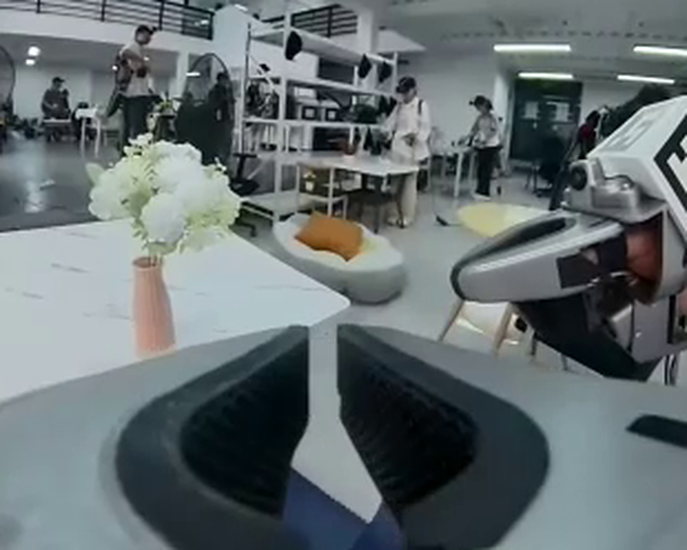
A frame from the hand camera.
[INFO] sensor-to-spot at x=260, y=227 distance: 290 cm.
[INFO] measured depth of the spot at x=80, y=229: 76 cm.
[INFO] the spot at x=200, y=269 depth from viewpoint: 69 cm.
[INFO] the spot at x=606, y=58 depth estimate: 364 cm.
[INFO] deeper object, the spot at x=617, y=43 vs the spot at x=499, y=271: The spot at x=617, y=43.
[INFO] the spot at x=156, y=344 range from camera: 45 cm.
